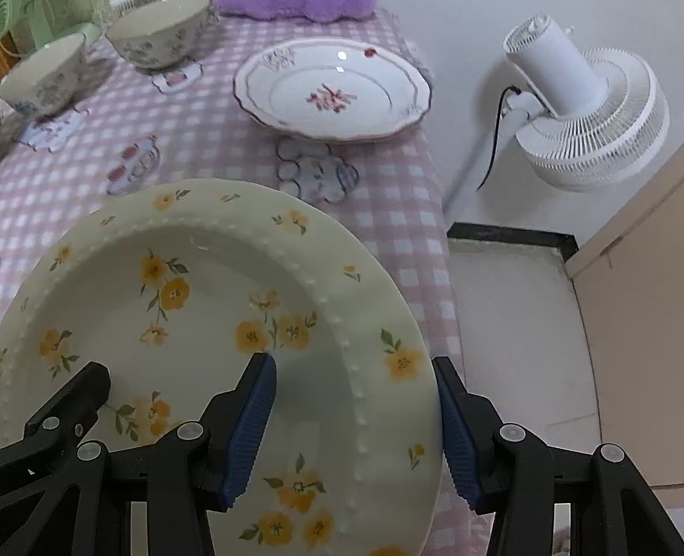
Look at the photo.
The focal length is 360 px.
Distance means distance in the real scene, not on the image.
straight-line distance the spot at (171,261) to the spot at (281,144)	17.3 centimeters.
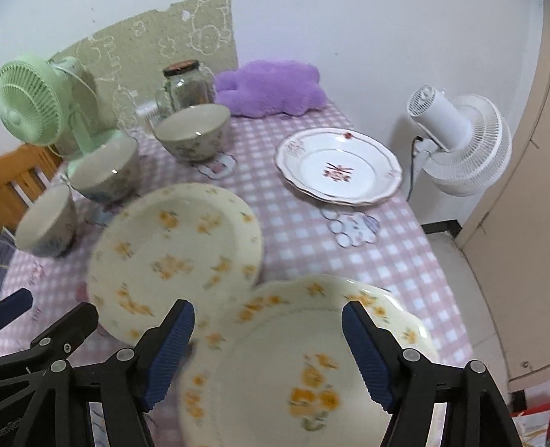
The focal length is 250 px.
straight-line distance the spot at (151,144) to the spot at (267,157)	25.7 centimeters.
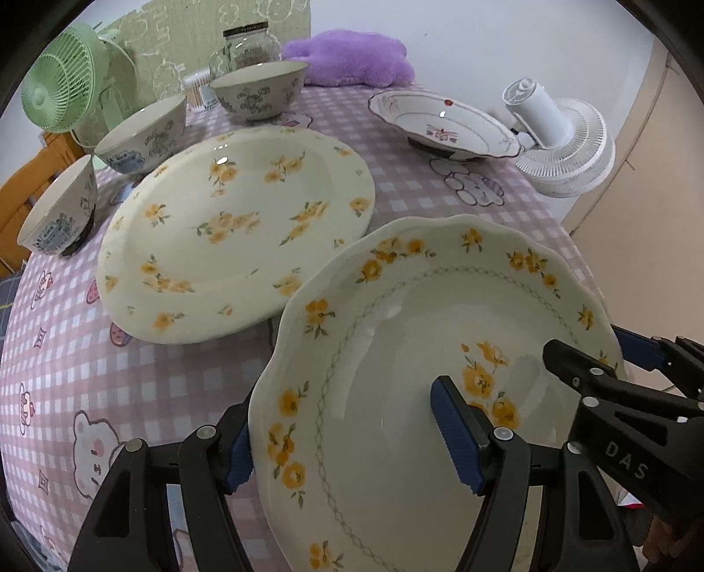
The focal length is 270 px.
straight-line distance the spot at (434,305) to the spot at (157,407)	16.7 centimeters.
